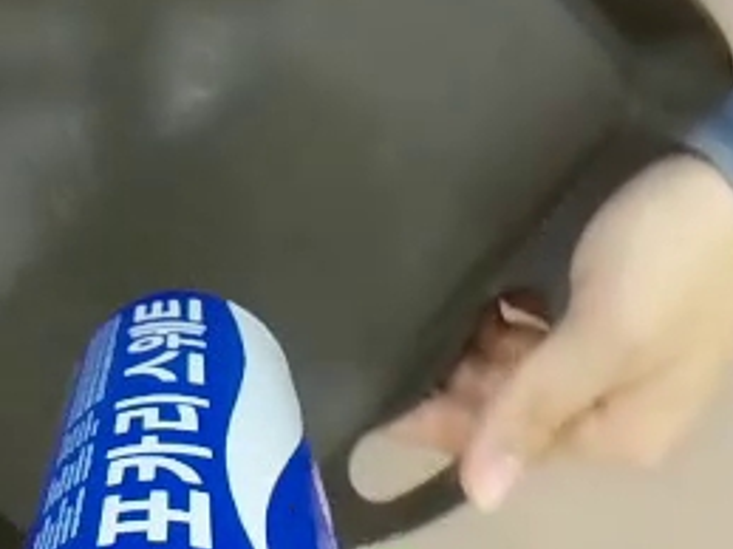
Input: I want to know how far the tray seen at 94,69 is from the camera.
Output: roughly 30.4 cm
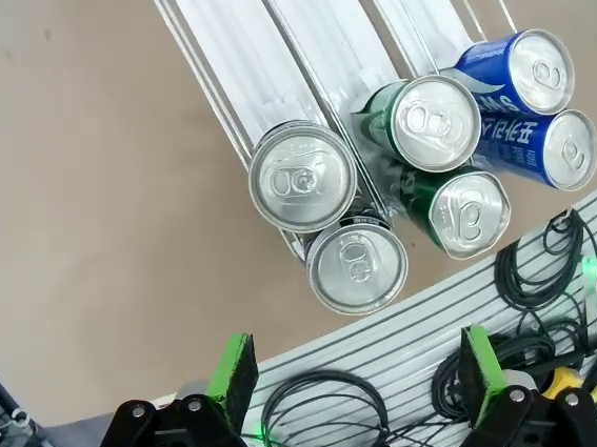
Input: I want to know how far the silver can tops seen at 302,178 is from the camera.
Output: roughly 18.5 cm
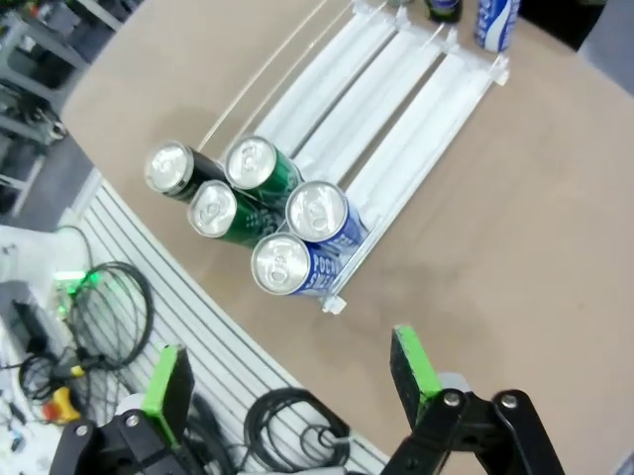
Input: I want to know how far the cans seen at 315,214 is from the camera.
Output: roughly 28.7 cm
